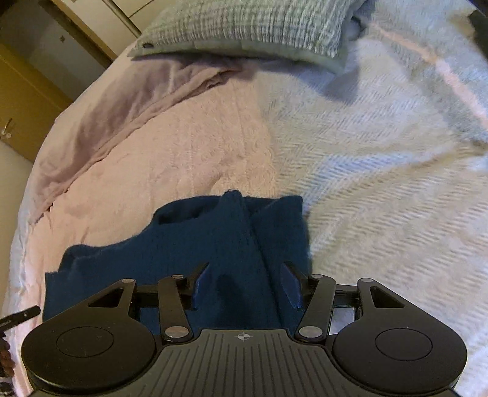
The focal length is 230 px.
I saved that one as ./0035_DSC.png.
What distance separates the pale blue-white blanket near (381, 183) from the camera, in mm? approx. 165 mm
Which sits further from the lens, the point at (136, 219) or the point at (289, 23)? the point at (136, 219)
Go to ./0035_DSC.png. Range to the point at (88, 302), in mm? approx. 63 mm
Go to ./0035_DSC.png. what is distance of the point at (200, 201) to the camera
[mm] approx. 222 mm
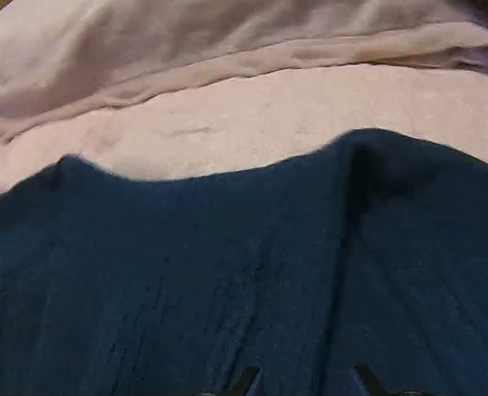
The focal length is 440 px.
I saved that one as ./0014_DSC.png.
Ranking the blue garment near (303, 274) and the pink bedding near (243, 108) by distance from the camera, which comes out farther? the pink bedding
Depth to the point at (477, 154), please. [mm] approx. 231 mm
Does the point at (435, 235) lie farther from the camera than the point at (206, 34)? no
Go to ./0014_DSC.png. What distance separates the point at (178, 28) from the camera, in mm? approx. 379 mm
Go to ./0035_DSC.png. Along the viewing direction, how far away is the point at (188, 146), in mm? approx. 298 mm
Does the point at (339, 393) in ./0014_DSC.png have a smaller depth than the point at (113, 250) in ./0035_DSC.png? yes
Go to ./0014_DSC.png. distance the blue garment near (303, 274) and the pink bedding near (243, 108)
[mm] approx. 174 mm
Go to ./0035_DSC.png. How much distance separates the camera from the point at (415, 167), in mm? approx. 155 mm
